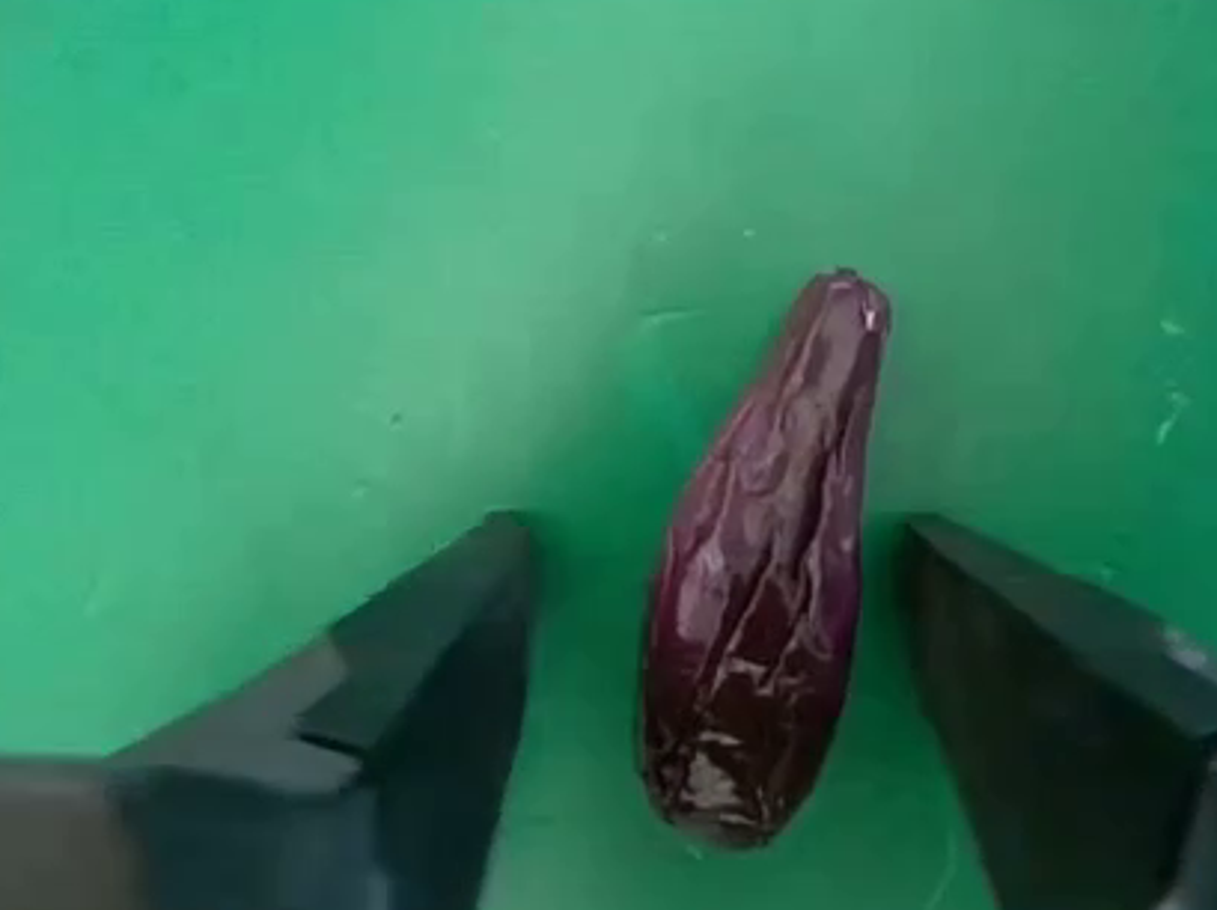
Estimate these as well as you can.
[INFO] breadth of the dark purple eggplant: 0.018 m
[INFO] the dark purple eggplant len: 0.054 m
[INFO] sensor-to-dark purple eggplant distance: 0.088 m
